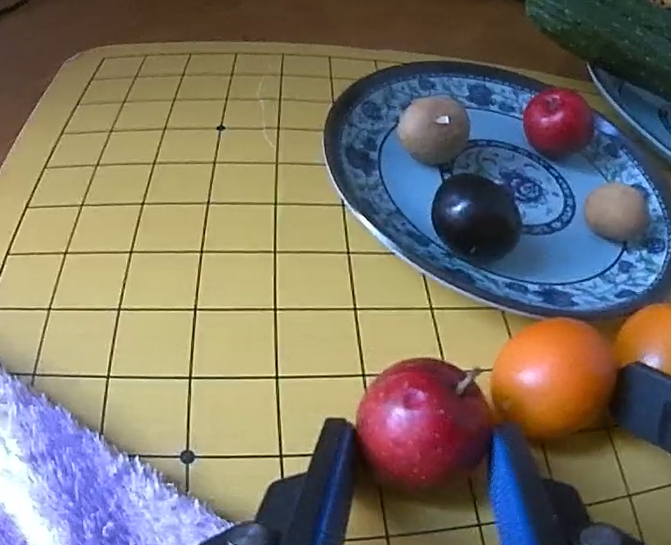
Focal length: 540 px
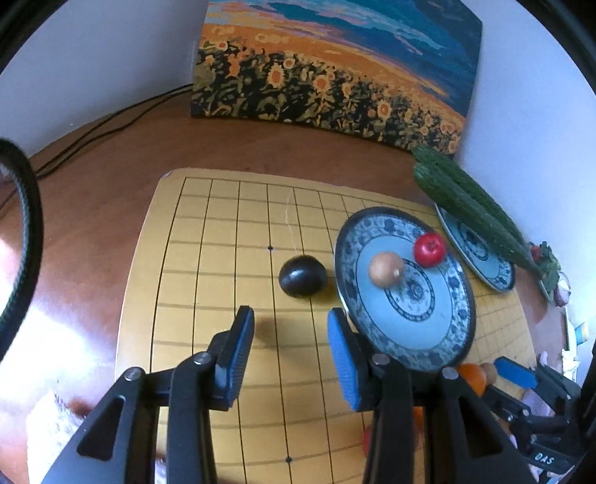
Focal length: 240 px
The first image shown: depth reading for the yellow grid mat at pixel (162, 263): 16.1 cm
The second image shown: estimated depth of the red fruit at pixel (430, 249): 17.6 cm
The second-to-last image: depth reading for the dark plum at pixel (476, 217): 15.3 cm
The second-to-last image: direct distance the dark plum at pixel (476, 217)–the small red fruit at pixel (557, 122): 7.7 cm
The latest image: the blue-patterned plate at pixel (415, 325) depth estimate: 15.2 cm
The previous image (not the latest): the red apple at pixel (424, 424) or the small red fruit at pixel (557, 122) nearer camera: the red apple
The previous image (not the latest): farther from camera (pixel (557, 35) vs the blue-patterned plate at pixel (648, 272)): pixel (557, 35)
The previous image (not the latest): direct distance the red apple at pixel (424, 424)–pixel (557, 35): 23.4 cm
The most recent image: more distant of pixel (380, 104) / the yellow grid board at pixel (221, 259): pixel (380, 104)
